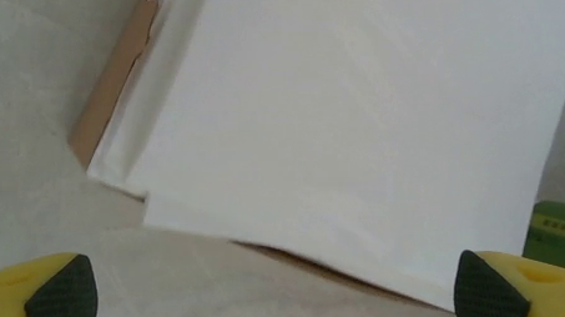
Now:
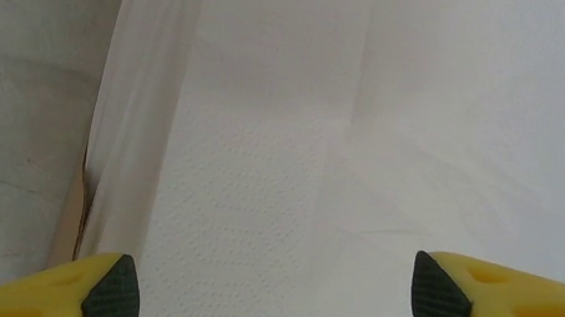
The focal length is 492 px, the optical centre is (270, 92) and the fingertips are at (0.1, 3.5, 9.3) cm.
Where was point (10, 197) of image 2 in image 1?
[74, 42]
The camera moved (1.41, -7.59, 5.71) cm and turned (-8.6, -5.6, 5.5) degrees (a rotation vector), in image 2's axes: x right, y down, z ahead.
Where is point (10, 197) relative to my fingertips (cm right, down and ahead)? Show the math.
Same point in image 1: (74, 42)
Lens distortion: small
Corrected for the turn = (74, 42) rotated by (8.6, 5.6, -5.5) degrees = (117, -14)
Shift in y = -14 − 197 = -211 px
Pixels from centre = -14 − 92 = -106 px
Depth = (focal length × move down − pixels from centre × move ahead) ÷ shift = (492 × (-7.59) − (-106) × 5.71) ÷ (-211) = (-3734.28 − (-605.26)) ÷ (-211) = -3129.02 ÷ (-211) = 14.8 cm
Right of the camera = (x − centre x) × depth ÷ focal length = (10 − 270) × 14.8 ÷ 492 = -7.8 cm
Down from the camera = (y − centre y) × depth ÷ focal length = (197 − 92) × 14.8 ÷ 492 = 3.2 cm
From the fingertips = (right, down, depth) − fingertips = (-7.8, 3.2, 14.8) − (0.1, 3.5, 9.3) = (-7.9, -0.3, 5.5) cm
Would closing now pinch that exact spot? no
